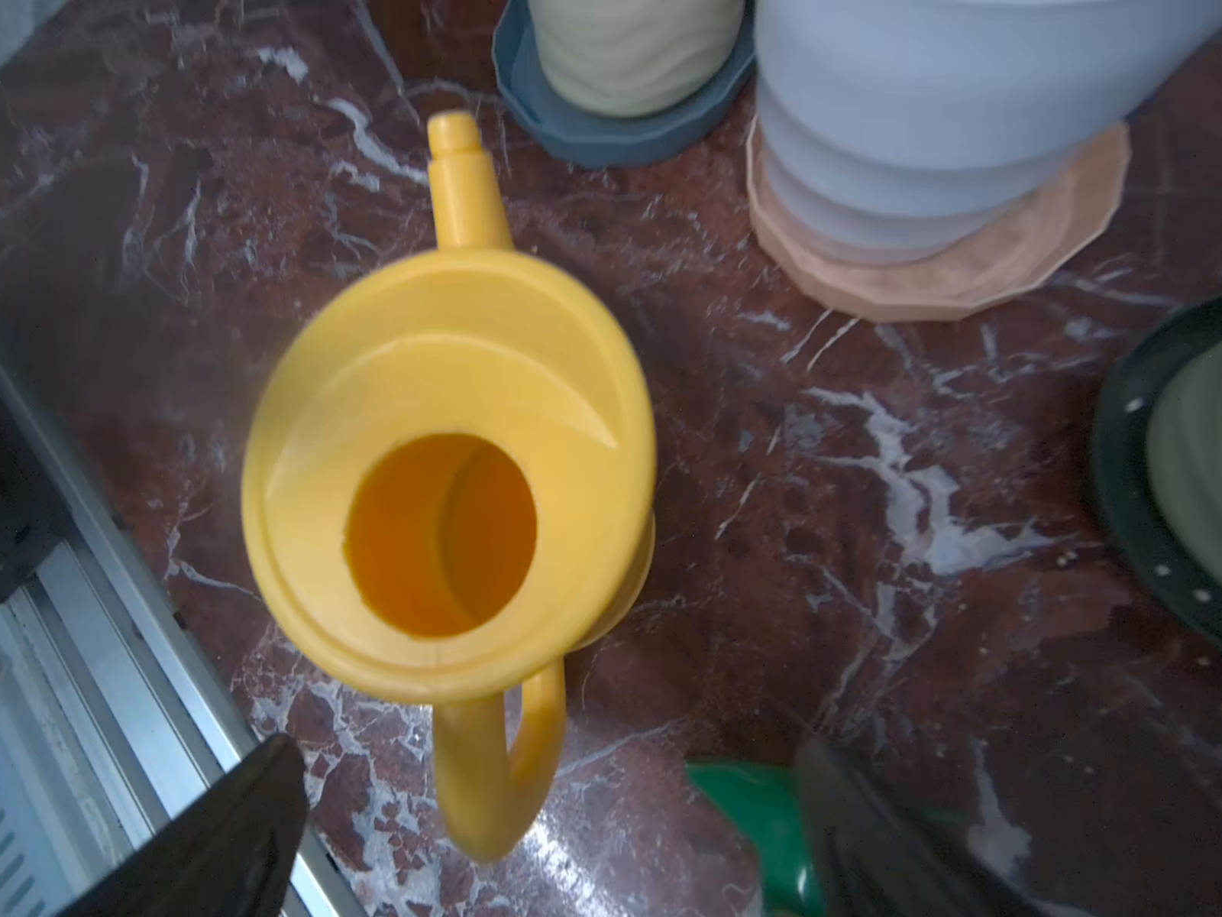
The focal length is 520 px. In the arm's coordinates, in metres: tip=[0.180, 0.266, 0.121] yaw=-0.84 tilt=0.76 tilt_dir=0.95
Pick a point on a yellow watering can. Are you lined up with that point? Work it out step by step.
Yellow watering can: at (477, 361)
Where the gripper would land if it went straight down: (612, 681)
Offset right in the image ≈ -0.018 m
Offset up in the image ≈ 0.075 m
Image right, in the arm's axes = (cos(yaw), sin(yaw)) = (cos(-0.84), sin(-0.84)) = (0.667, -0.745)
Image up, in the arm's axes = (-sin(yaw), cos(yaw)) = (0.745, 0.667)
Move = offset right × image right + offset up × image up = -0.018 × (0.667, -0.745) + 0.075 × (0.745, 0.667) = (0.044, 0.063) m
Target = tip + move = (0.180, 0.266) + (0.044, 0.063) = (0.224, 0.329) m
Distance to move = √(0.044² + 0.063²) = 0.077 m
Lined up (within 0.02 m)? 0.077 ≥ 0.02, so no
